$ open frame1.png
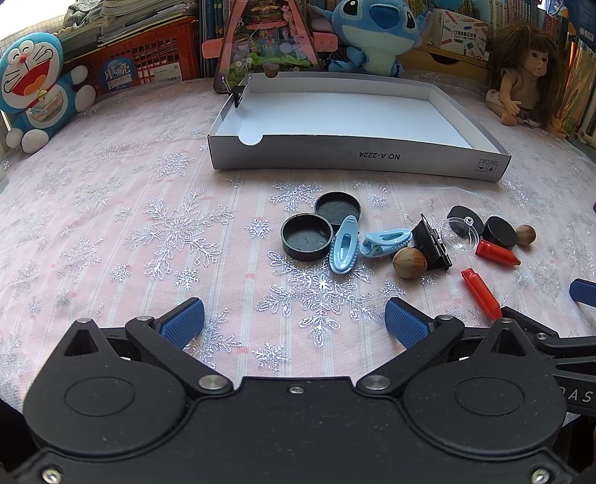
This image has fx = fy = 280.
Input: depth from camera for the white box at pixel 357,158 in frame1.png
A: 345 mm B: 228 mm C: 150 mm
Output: B: 228 mm
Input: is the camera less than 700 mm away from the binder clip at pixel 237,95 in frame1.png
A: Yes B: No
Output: A: Yes
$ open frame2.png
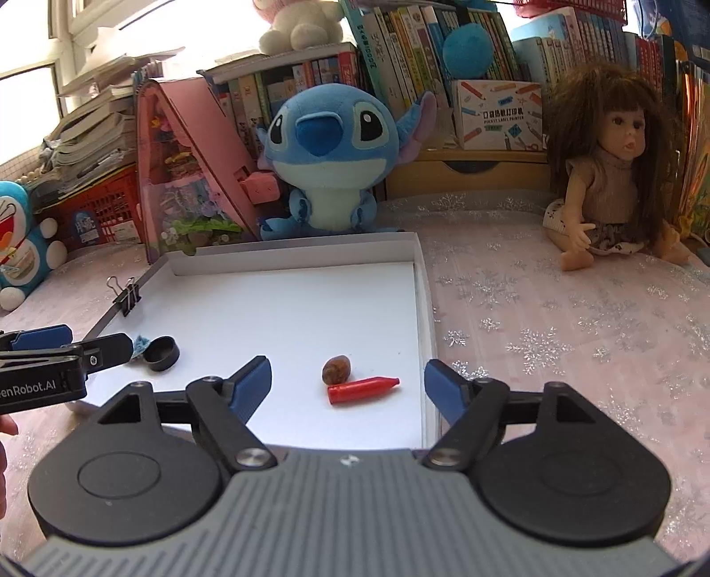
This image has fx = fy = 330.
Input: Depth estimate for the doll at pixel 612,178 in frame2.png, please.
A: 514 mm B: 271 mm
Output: B: 271 mm
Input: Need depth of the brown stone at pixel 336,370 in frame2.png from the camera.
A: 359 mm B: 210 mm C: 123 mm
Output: B: 210 mm
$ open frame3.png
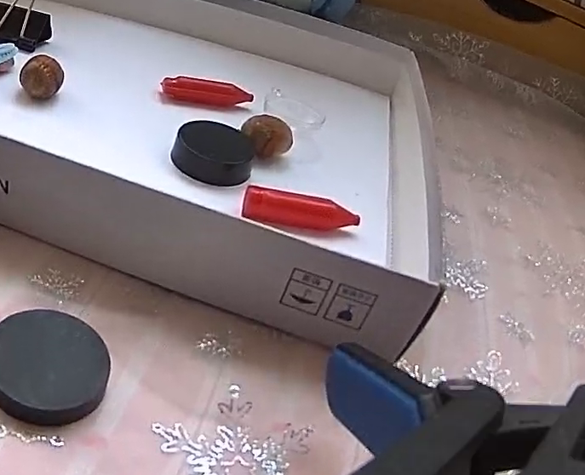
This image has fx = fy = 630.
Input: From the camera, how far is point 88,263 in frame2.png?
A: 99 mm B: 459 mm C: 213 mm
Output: B: 459 mm
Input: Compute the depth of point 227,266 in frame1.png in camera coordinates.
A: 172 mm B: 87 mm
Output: A: 172 mm
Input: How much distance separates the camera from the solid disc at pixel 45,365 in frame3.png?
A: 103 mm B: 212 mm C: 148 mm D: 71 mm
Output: C: 148 mm
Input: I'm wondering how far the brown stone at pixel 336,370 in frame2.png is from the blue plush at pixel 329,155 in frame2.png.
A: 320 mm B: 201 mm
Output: B: 201 mm
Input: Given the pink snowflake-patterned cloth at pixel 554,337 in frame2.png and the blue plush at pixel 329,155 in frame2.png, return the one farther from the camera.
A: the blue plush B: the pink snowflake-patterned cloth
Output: A: the blue plush
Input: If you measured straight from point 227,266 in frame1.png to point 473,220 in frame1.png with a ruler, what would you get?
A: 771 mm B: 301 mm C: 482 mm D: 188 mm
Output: D: 188 mm
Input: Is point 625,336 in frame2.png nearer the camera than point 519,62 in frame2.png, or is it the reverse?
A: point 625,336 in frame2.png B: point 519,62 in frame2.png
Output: A: point 625,336 in frame2.png
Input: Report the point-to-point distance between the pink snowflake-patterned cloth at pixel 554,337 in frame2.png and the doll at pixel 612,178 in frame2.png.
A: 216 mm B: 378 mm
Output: A: 216 mm
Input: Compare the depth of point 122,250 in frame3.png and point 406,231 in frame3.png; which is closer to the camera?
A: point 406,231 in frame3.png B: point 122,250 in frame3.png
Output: B: point 122,250 in frame3.png
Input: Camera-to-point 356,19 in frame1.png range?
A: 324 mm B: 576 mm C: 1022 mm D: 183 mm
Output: A: 324 mm
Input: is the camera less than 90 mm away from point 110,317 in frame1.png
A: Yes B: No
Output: B: No
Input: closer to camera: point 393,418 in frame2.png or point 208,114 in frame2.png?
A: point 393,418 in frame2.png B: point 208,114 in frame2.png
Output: A: point 393,418 in frame2.png
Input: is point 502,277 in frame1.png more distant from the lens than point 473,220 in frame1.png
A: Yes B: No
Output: B: No
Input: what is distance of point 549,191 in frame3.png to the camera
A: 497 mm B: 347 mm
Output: B: 347 mm
